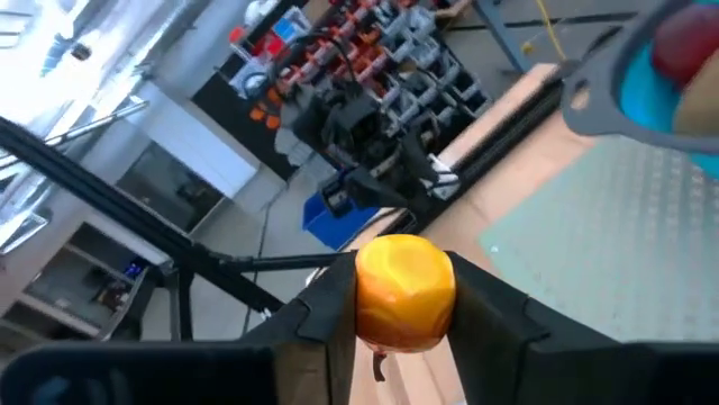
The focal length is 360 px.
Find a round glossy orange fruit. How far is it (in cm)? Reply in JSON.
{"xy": [406, 273], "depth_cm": 8.9}
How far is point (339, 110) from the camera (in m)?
0.46
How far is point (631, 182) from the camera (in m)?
0.27
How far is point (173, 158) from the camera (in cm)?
490.6
